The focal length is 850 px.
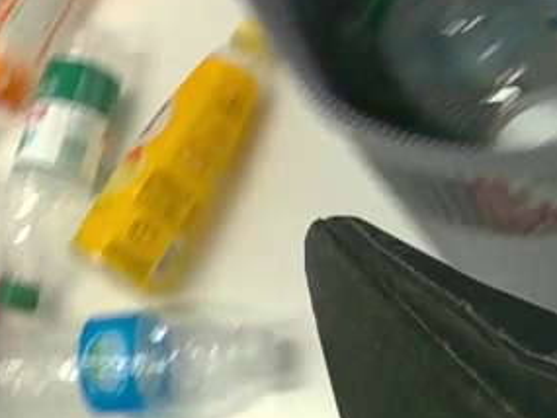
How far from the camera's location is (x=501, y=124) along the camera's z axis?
1.061 ft

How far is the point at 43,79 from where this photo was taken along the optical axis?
625mm

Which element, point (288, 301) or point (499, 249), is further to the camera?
point (288, 301)

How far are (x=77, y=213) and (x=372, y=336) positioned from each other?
52.5cm

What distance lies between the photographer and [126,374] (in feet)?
1.739

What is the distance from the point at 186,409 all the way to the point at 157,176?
15.3cm

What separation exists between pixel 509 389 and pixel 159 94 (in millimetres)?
599

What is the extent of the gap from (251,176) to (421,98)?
0.898 ft

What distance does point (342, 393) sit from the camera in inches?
5.47

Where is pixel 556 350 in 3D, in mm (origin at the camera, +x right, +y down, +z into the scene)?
(26, 13, 92)

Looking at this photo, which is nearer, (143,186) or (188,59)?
(143,186)

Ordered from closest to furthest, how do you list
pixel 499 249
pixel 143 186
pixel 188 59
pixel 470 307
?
1. pixel 470 307
2. pixel 499 249
3. pixel 143 186
4. pixel 188 59

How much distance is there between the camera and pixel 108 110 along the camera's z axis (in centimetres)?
63.2

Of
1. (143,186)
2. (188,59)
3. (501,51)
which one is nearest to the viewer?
(501,51)

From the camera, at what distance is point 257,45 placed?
2.105 feet

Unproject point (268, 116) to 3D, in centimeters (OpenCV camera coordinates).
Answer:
(-0.9, -6.9, 63.2)

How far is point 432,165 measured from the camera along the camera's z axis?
27.6 centimetres

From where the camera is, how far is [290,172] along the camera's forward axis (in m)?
0.612

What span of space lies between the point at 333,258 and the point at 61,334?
0.486 m

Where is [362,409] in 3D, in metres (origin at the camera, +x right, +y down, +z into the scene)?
(0.011, 0.028, 0.129)

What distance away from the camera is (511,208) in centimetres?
31.1

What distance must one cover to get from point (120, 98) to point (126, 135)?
3.6 cm

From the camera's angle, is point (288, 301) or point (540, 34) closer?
point (540, 34)
